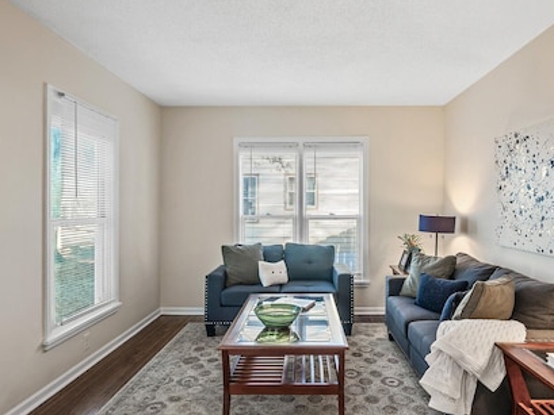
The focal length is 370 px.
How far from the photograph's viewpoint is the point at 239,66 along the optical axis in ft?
11.6

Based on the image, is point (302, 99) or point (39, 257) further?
point (302, 99)

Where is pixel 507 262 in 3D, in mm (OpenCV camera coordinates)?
(2042, 493, 3121)

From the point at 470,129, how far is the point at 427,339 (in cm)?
253

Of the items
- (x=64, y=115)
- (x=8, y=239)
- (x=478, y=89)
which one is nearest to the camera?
(x=8, y=239)

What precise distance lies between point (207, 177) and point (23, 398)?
2.98 m

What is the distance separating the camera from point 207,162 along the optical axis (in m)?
4.93

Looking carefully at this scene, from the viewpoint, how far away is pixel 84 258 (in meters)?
3.38

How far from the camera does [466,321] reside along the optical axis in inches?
82.7

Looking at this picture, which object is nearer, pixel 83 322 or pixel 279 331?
pixel 279 331

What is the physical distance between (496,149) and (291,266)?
8.14 ft

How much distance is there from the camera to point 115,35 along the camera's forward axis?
2989mm

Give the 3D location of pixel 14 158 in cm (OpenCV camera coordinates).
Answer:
(-170, -31, 257)

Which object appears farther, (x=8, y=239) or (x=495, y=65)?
(x=495, y=65)

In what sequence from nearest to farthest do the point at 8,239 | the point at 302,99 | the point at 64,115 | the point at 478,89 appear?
the point at 8,239
the point at 64,115
the point at 478,89
the point at 302,99

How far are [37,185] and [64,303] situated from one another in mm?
977

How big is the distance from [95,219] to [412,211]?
142 inches

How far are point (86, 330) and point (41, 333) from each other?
1.74 ft

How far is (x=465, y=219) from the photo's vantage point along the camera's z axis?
4016mm

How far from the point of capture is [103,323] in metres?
3.55

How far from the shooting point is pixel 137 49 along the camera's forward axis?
10.6ft

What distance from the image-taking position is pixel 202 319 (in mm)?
4617

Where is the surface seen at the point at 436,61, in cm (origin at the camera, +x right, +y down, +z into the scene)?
(144, -131, 327)
